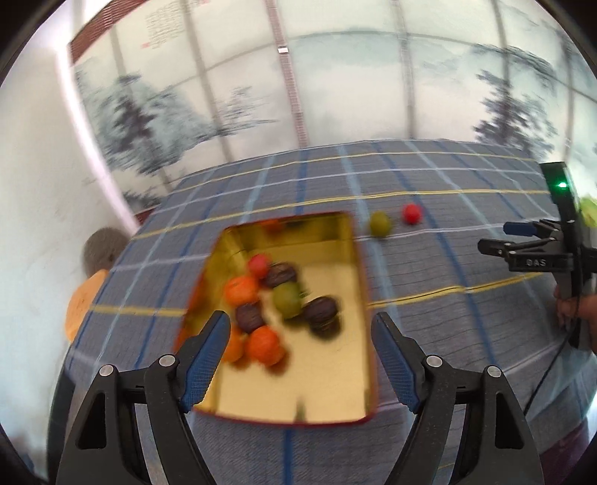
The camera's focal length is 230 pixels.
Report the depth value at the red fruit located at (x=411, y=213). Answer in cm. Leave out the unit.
29.9

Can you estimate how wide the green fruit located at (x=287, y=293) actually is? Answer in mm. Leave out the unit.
28

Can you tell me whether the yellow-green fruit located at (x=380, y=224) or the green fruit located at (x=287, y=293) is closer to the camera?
green fruit

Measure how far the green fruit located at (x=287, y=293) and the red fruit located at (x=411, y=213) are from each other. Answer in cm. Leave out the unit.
21.2

